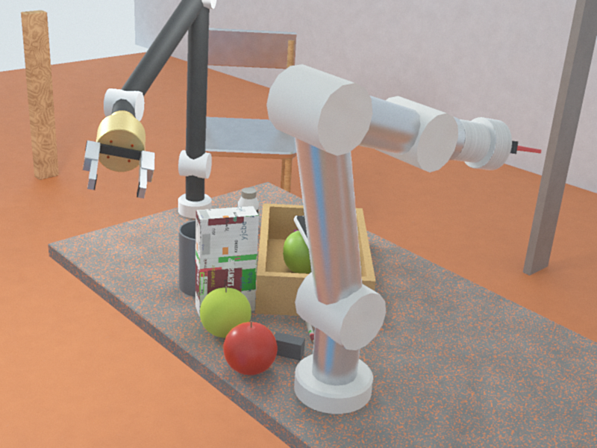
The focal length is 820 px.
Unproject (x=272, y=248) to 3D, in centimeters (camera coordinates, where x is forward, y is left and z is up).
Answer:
(162.8, 5.3, -4.8)

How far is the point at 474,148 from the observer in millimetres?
1227

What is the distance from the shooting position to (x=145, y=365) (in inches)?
106.13

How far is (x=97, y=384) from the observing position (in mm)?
2591

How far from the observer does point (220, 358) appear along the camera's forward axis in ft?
4.20

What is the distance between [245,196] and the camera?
1.65m

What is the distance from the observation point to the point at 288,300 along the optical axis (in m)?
1.40

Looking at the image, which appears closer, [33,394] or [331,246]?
[331,246]

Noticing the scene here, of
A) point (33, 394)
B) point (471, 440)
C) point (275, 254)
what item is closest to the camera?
point (471, 440)

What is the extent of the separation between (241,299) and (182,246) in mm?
173

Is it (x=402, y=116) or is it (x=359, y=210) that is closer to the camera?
(x=402, y=116)

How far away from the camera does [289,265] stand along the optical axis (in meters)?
1.51

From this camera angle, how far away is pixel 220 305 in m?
1.29

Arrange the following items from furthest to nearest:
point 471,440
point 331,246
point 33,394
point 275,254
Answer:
point 33,394 > point 275,254 > point 471,440 > point 331,246

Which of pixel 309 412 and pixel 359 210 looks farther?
pixel 359 210

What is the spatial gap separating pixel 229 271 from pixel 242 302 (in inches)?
3.05

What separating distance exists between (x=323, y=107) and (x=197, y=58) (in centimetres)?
75.2

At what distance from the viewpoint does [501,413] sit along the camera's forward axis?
119.7 cm

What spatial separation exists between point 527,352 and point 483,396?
0.16m

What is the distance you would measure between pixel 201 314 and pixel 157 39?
54.2cm

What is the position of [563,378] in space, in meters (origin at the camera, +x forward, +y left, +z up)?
(1.287, -0.415, -0.242)

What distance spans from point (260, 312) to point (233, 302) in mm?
116

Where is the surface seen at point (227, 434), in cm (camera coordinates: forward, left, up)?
(241.1, 20.7, -61.7)
